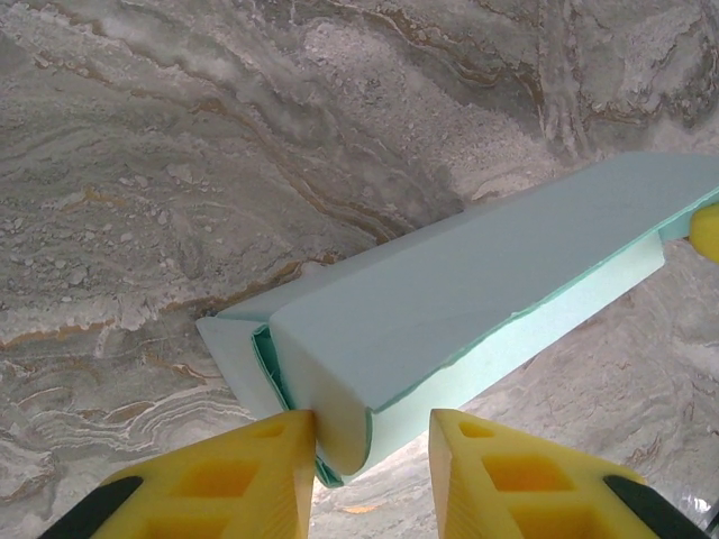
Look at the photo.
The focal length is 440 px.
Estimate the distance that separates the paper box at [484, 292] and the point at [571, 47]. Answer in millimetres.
I get 300 mm.
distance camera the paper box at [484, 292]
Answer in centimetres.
9.0 cm.
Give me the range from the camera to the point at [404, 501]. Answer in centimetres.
Looks like 22.4 cm.
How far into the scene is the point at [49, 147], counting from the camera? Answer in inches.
About 6.5 in.
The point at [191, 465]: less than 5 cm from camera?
no
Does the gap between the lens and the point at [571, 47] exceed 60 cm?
no
